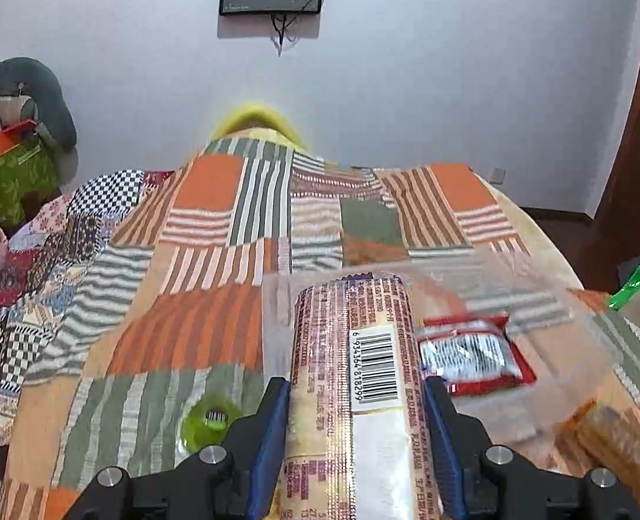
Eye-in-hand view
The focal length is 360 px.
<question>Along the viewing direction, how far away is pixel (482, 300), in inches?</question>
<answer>Around 14.4 inches.</answer>
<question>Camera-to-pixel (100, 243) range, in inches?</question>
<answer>Around 32.3 inches.</answer>
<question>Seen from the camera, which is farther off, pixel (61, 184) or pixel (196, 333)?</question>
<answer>Pixel (61, 184).</answer>
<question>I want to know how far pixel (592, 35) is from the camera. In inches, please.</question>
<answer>Around 50.2 inches.</answer>
